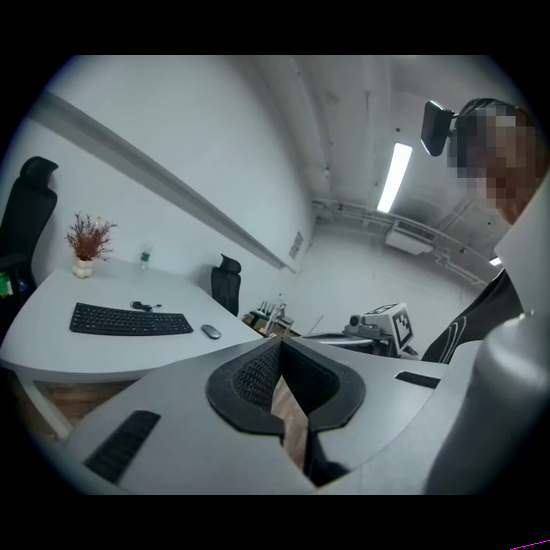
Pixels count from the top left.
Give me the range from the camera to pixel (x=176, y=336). 0.4 m
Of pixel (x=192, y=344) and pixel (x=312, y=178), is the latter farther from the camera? yes
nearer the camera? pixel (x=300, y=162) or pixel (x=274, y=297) pixel (x=300, y=162)
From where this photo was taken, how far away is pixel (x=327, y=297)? 2.9 m
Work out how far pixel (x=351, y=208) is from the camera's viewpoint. 2.4 m
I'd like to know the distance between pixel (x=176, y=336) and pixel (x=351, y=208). 3.3 m
